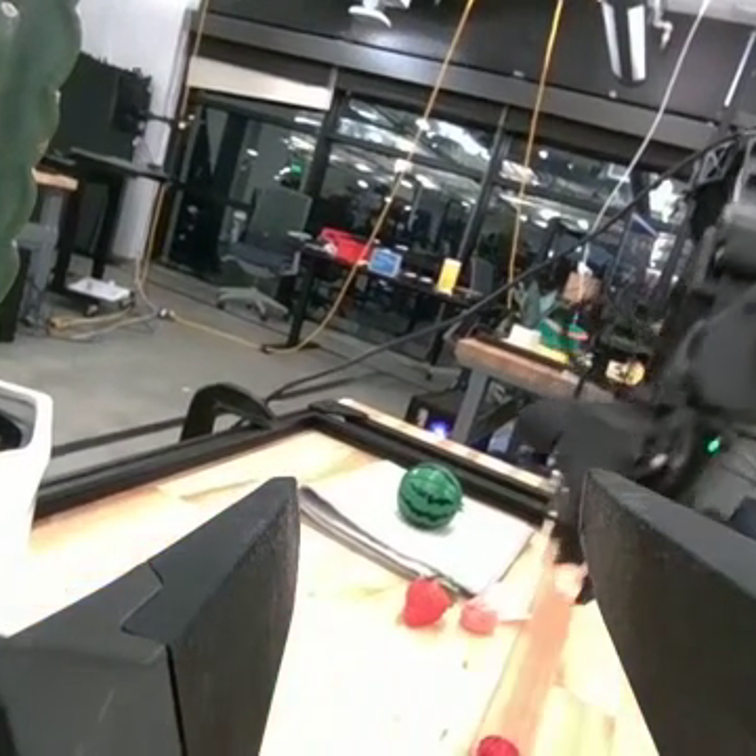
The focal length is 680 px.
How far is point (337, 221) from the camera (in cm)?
488.1
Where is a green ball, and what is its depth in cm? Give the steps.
Pixel: (431, 486)
Endpoints: (429, 463), (429, 528)
Apparent size = 528 - 463 = 65 px
Real size ≈ 6.0 cm
Depth = focal length · real size / apparent size = 680 · 6.0 / 65 = 62.8 cm
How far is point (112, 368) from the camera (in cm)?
341.2
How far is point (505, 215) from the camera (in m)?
4.583
